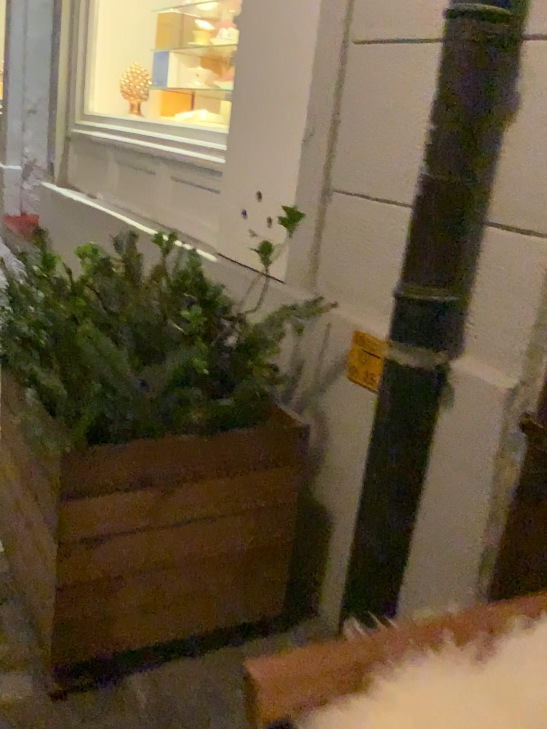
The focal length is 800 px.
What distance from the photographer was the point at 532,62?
1.36 meters

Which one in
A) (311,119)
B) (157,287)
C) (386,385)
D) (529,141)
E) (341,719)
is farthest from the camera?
(311,119)

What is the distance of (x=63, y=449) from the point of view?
4.53 feet

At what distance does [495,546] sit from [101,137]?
2.47 meters

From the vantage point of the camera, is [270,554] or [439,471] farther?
[270,554]

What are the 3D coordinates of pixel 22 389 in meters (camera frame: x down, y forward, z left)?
(0.04, 1.43, 0.45)

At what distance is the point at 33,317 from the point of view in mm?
1518

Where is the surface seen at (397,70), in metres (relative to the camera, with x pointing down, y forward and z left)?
(-0.60, 1.65, -0.25)

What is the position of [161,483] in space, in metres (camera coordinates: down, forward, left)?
(0.23, 1.52, 0.21)

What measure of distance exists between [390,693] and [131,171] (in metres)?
2.71

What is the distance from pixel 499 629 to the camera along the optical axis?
2.18 ft

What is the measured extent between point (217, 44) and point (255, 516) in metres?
2.38

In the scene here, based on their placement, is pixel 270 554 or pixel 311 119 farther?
pixel 311 119

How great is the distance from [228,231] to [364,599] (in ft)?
3.75

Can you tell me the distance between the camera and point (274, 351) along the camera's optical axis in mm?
1807

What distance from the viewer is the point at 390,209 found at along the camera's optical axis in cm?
169

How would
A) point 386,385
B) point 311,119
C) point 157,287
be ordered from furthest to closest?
point 311,119 > point 157,287 > point 386,385

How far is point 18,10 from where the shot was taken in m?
4.27

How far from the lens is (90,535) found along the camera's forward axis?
148cm

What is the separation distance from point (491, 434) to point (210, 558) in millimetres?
625

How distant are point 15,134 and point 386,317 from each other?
136 inches

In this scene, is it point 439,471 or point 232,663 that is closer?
point 439,471

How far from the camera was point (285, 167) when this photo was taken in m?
2.04
